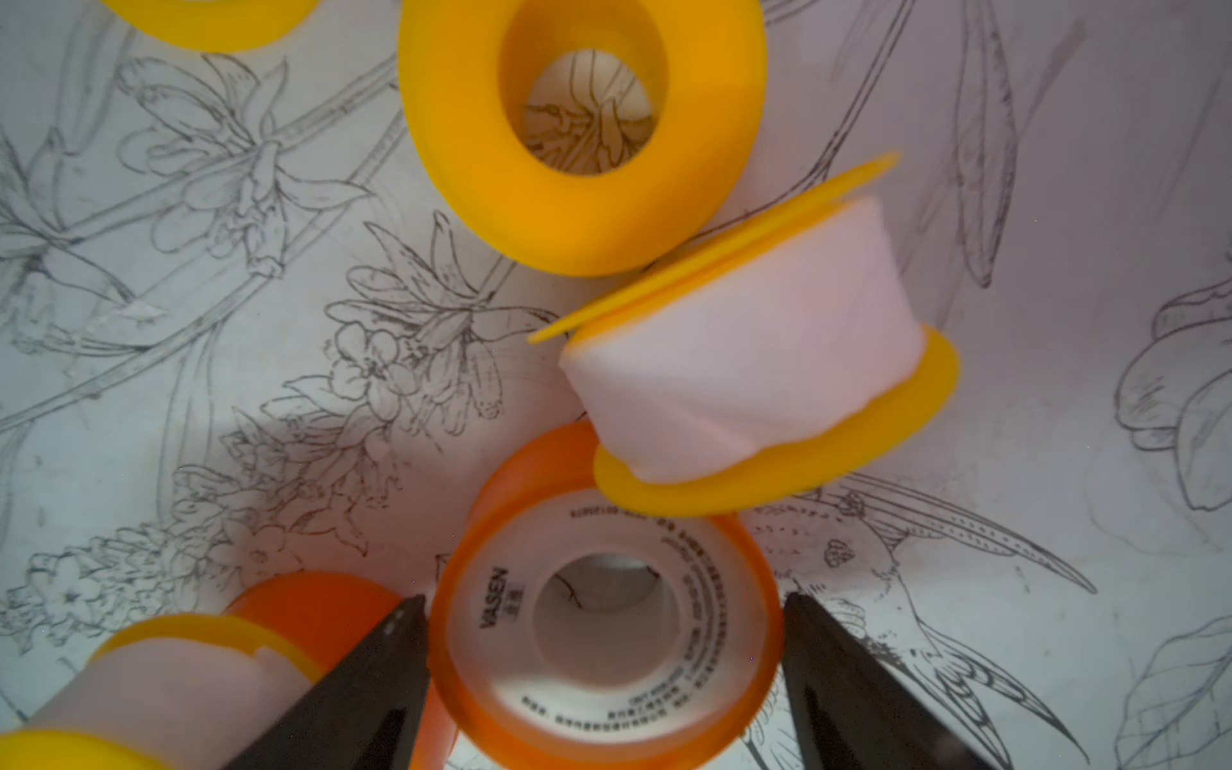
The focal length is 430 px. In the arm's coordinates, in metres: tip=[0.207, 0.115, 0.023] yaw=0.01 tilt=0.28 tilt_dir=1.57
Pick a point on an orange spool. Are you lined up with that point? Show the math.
Orange spool: at (701, 633)
Going straight down, the gripper lands at: (608, 581)
Offset right in the image: about 0.018 m
Offset up in the image: about 0.004 m
Image right, in the arm's axes = (cos(yaw), sin(yaw)) = (cos(0.01), sin(0.01)) = (1.000, 0.010)
Image up, in the arm's axes = (-sin(yaw), cos(yaw)) = (-0.010, 1.000)
Move = offset right * image right + offset up * image up = 0.018 * (1.000, 0.010) + 0.004 * (-0.010, 1.000) = (0.018, 0.004) m
New position = tip + move = (0.207, 0.115) + (0.018, 0.004) = (0.225, 0.119) m
Distance to move = sqrt(0.018^2 + 0.004^2) = 0.018 m
Lined up (within 0.02 m)? 0.018 < 0.02, so yes
